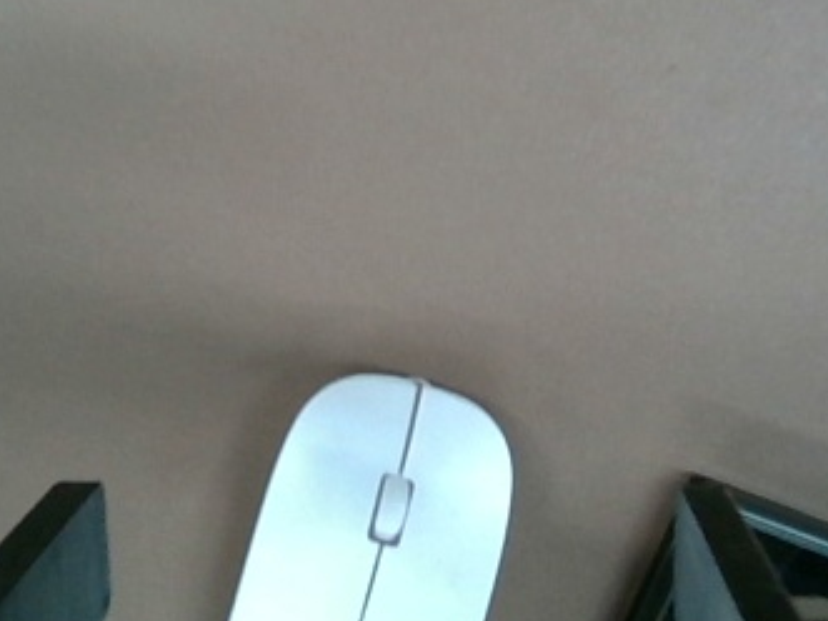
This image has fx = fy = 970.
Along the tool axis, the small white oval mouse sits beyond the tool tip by 46 mm.
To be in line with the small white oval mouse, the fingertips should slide 9 mm left.
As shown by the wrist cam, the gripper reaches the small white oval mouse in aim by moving down.
